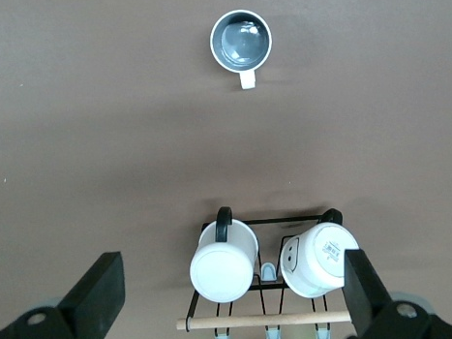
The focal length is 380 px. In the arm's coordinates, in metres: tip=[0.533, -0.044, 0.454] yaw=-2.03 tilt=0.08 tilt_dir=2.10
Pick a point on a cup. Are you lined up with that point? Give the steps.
Cup: pixel (225, 257)
Where the gripper would land: (261, 106)
Offset right in the picture ≈ -0.045 m
Offset up in the picture ≈ -0.176 m
Picture right, in the arm's axes = (cos(yaw), sin(yaw)) = (cos(-2.03), sin(-2.03)) = (-0.443, -0.896)
Picture up, in the arm's axes = (-sin(yaw), cos(yaw)) = (0.896, -0.443)
Move = offset right · picture right + offset up · picture up = -0.045 · (-0.443, -0.896) + (-0.176) · (0.896, -0.443) = (-0.138, 0.118) m
Goal = tip + move = (0.533, -0.044) + (-0.138, 0.118) = (0.395, 0.074) m
Length of the move = √((-0.138)² + 0.118²) = 0.182 m
Lined up (within 0.02 m)? 0.182 ≥ 0.02, so no
